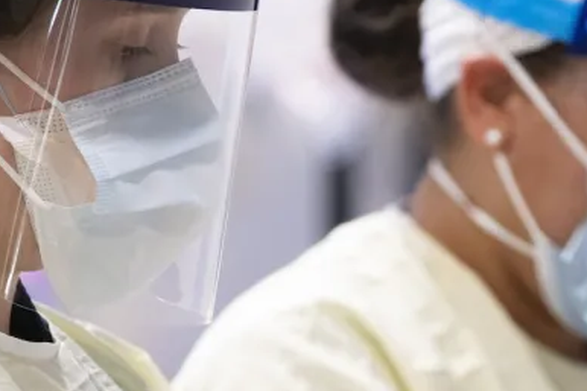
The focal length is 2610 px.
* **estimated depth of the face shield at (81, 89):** 4.2 ft
